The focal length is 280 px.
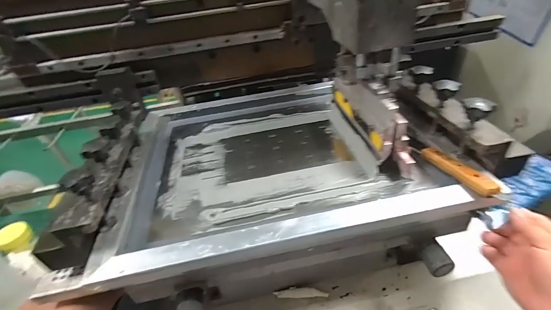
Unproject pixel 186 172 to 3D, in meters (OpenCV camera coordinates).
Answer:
(-0.149, 0.030, 0.478)

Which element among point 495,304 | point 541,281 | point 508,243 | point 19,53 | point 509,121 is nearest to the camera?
point 541,281

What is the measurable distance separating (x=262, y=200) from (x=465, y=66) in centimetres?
108.3

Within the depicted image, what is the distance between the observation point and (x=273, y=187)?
43.4 centimetres

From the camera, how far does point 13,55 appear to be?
56.1cm

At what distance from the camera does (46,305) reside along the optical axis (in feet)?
1.20

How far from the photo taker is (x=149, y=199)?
434 mm

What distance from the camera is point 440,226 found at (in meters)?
0.41

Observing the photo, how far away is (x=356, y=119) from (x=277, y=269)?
0.865 feet

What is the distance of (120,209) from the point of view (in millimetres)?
398

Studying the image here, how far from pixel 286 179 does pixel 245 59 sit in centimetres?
34.7

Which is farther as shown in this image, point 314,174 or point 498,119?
point 498,119

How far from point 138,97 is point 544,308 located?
74.0cm

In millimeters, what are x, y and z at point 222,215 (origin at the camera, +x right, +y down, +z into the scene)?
(-73, 84, 389)

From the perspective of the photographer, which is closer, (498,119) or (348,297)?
(348,297)

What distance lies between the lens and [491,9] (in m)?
0.93

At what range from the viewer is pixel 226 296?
1.648 feet

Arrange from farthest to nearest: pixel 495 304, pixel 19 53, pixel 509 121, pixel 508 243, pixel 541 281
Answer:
1. pixel 509 121
2. pixel 19 53
3. pixel 495 304
4. pixel 508 243
5. pixel 541 281

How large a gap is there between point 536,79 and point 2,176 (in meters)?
1.99

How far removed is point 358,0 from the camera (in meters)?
0.34

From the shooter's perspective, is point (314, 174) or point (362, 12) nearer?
point (362, 12)

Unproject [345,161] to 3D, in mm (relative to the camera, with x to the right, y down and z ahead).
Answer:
(116, 12, 468)

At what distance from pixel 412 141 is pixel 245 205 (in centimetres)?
29.0
